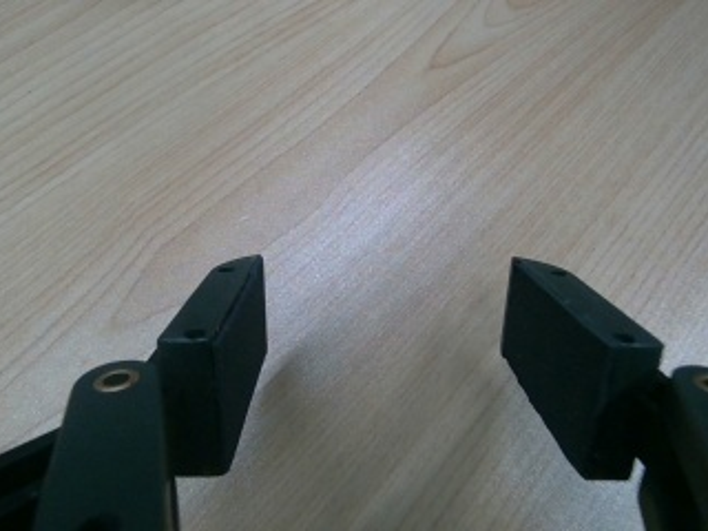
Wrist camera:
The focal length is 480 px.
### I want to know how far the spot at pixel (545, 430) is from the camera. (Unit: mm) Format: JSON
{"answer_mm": 107}

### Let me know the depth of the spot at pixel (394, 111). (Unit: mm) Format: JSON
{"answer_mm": 154}

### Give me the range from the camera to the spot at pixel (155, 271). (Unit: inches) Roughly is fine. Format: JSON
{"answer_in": 5}

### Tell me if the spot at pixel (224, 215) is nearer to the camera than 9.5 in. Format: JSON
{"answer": true}

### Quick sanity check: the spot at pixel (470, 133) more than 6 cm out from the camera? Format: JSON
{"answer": true}

